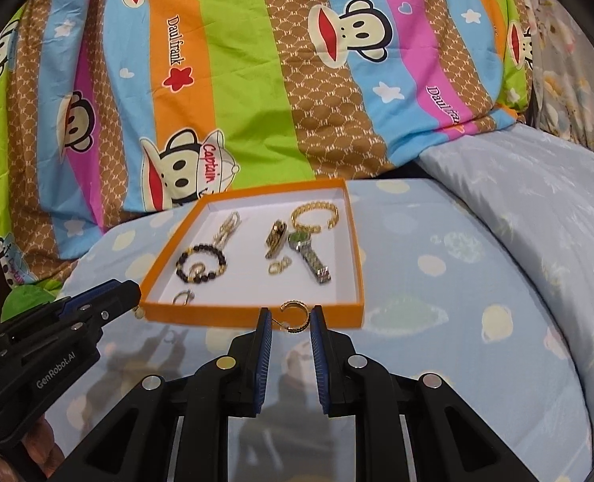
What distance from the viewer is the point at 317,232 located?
0.284 metres

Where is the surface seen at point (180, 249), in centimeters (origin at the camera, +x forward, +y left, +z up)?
(28.4, 14.5, -0.9)

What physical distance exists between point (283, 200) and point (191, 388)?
0.997ft

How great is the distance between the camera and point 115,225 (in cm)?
48.8

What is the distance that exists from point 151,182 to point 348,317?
1.562ft

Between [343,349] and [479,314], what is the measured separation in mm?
157

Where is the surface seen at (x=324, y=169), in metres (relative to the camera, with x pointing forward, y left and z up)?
(0.435, -0.050, 0.129)

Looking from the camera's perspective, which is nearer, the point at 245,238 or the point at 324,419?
the point at 324,419

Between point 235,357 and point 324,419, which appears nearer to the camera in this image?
point 235,357

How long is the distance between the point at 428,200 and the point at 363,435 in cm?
32.7

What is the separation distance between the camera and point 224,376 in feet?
0.226

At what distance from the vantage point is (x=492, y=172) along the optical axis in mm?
273

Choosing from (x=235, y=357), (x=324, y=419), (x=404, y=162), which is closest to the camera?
(x=235, y=357)

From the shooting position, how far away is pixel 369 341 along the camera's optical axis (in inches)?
6.62

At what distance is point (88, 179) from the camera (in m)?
0.467

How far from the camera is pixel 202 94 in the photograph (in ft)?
1.375

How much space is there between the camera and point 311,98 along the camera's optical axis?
413mm

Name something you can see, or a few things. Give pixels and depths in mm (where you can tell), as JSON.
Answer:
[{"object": "gold hoop earring", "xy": [294, 315]}, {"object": "orange tray", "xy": [250, 315], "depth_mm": 179}, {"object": "spotted bedspread", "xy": [448, 345], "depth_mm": 149}]
